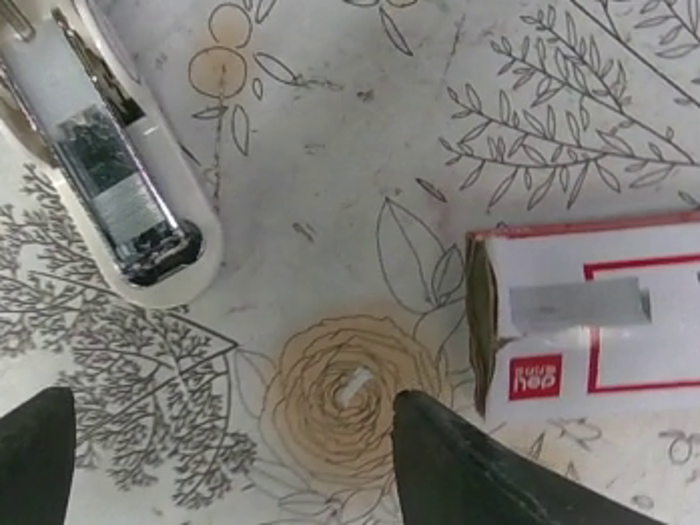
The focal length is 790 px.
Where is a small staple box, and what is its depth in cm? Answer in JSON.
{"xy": [694, 309], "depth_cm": 14.6}
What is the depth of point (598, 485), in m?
0.17
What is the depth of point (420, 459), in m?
0.13
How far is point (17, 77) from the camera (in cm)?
15.4
